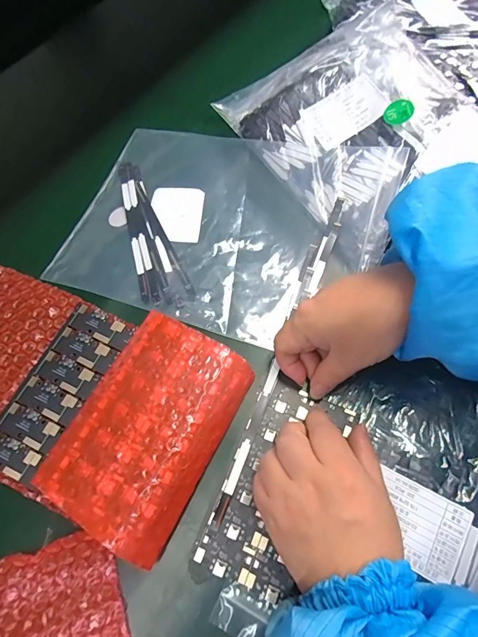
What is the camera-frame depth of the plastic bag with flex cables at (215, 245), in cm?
35.1
